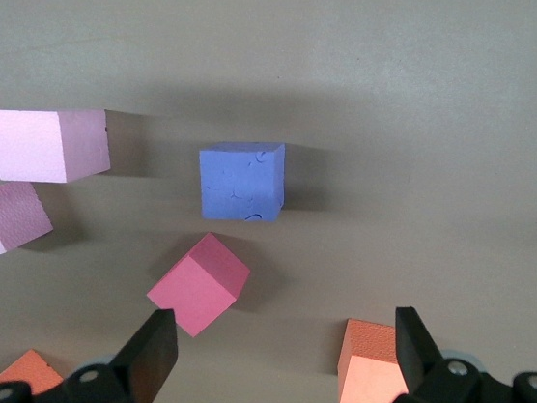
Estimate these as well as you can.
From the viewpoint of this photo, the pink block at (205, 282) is 0.329 m away.
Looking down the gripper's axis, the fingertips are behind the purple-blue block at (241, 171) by 0.149 m.
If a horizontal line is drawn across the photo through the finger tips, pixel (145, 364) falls below it.
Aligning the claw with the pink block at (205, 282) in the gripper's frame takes 0.081 m to the left and 0.052 m down.
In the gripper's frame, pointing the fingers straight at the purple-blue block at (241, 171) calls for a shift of 0.044 m to the left and 0.048 m up.
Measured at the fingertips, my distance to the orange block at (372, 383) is 0.231 m.
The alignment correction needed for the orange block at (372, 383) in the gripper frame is 0.069 m to the right and 0.150 m down.
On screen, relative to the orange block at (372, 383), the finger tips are higher.
